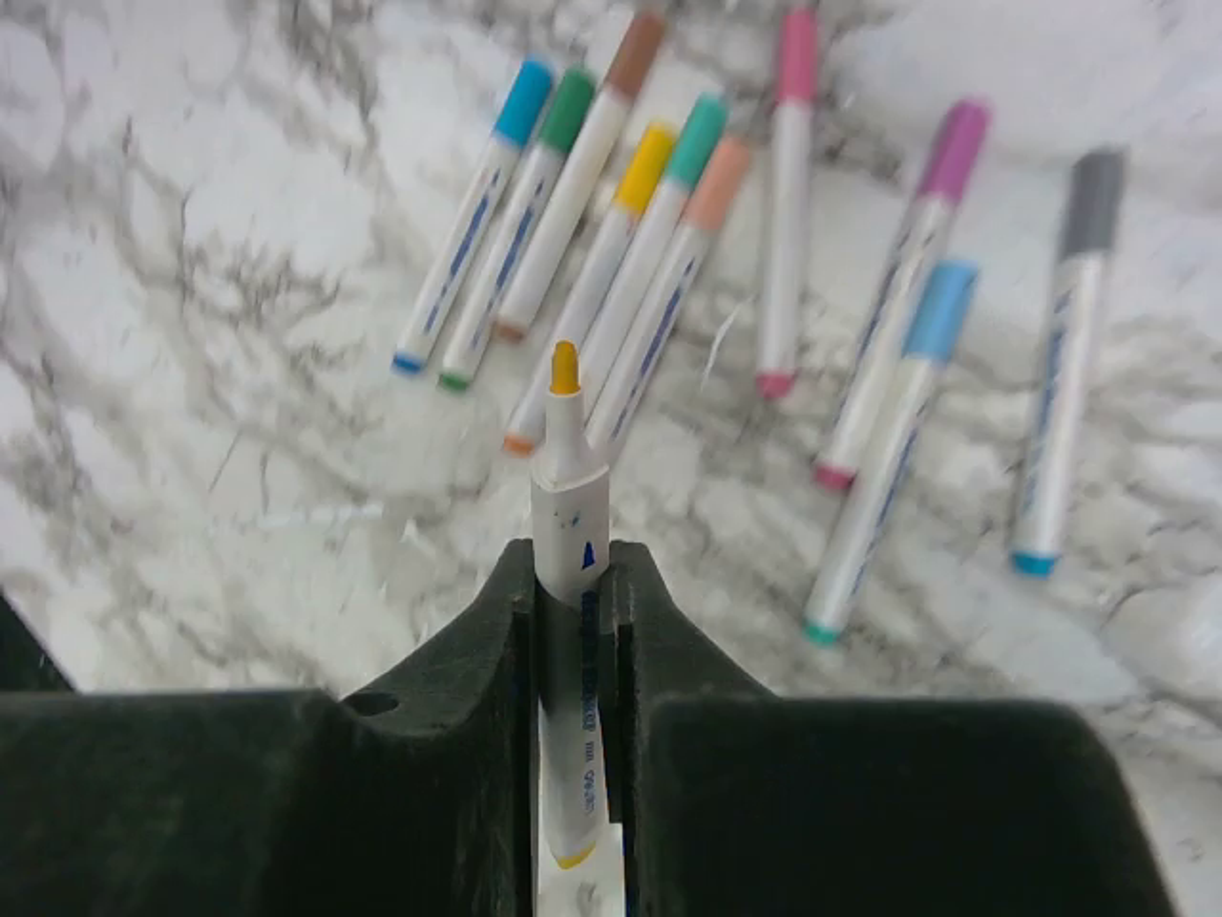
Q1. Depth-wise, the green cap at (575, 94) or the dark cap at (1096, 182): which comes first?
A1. the dark cap

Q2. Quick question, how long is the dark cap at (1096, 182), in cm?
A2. 3.0 centimeters end to end.

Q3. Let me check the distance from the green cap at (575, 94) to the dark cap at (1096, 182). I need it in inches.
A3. 6.6 inches

